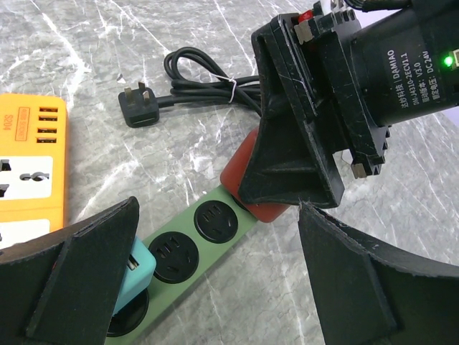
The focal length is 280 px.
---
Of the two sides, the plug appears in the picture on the left.
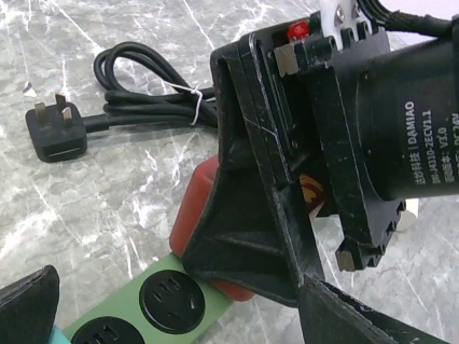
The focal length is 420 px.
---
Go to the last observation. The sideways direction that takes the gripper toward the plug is left.
